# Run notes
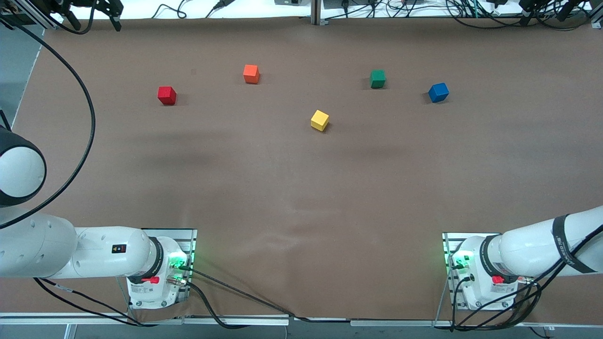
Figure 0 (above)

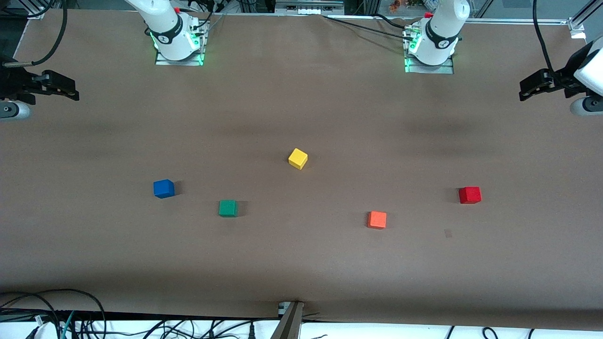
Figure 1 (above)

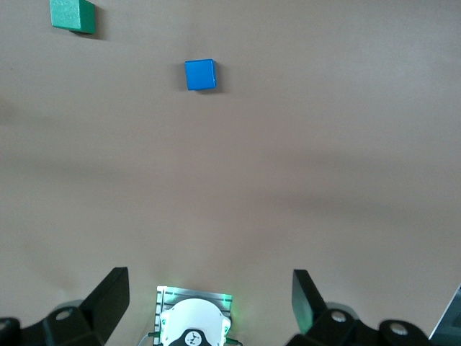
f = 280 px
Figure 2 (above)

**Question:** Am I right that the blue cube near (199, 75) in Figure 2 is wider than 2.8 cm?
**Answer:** Yes

